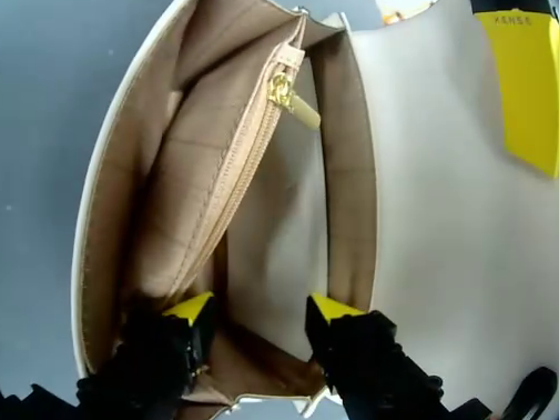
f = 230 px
[request] Point (103, 106) to point (91, 68), how far (mm)?
[reply] Approximately 35 mm
[request] What's the length of the vector from point (70, 97) to point (103, 69) (mm)?
[reply] Approximately 32 mm
[request] what depth is point (73, 180) at
In mm, please.
[reply] Approximately 107 mm
[request] Report the depth value at point (70, 97). In mm, please.
[reply] Approximately 98 mm
[request] Please tell me the depth of point (78, 89) as seen from the camera. In mm, please.
[reply] Approximately 101 mm
[request] camera to point (103, 106) distance pls
In mm, please.
[reply] Approximately 116 mm
[request] How far is point (75, 102) from me, looking through this camera (mm)?
[reply] Approximately 102 mm
[request] Estimate the distance between the camera and point (91, 68). In mm, please.
[reply] Approximately 104 mm
